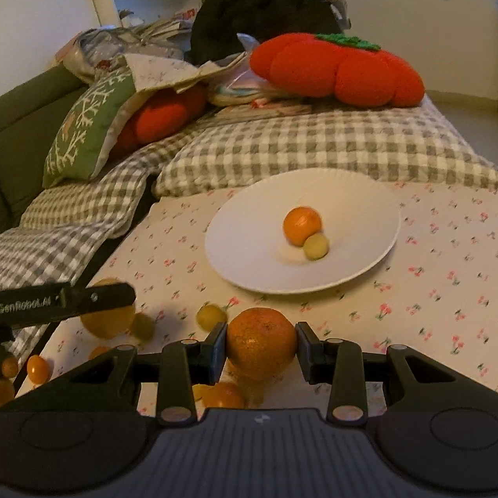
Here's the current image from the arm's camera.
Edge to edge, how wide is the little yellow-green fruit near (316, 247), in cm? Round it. Roughly 3cm.
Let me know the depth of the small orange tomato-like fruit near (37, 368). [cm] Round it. Roughly 26cm.
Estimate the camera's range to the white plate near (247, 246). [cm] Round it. Roughly 33cm.
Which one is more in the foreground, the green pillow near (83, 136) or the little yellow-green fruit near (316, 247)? The little yellow-green fruit.
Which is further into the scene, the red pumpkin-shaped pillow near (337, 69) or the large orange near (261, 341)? The red pumpkin-shaped pillow.
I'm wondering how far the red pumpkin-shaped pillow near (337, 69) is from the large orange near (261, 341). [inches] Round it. Roughly 19in.
